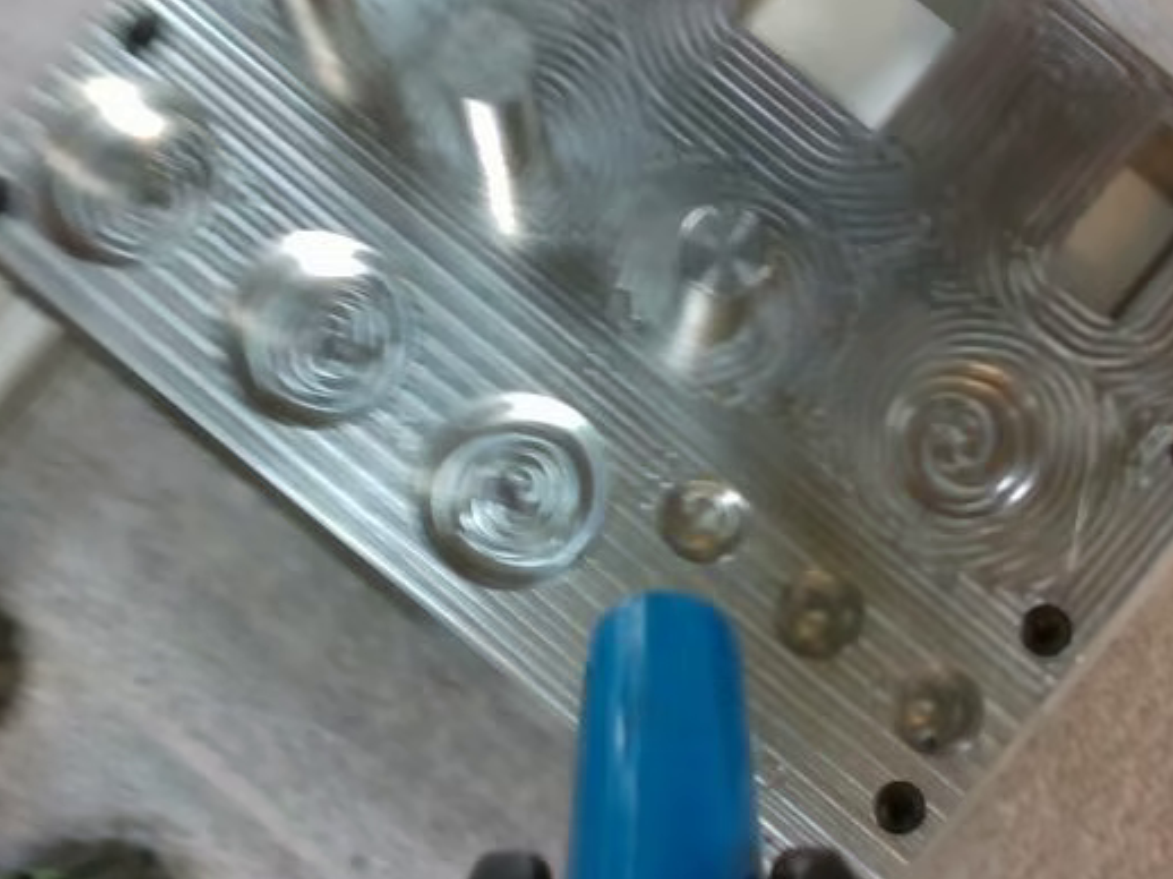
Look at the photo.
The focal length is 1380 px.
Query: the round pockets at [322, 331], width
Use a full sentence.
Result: The true width of the round pockets at [322, 331] is 3.5 cm.
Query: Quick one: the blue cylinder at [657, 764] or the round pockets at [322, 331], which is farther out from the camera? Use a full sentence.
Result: Ranking the round pockets at [322, 331] and the blue cylinder at [657, 764] by depth, the farther comes out as the round pockets.
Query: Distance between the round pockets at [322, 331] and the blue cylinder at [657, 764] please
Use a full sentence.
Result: Going straight from the round pockets at [322, 331] to the blue cylinder at [657, 764] covers 19.2 cm.
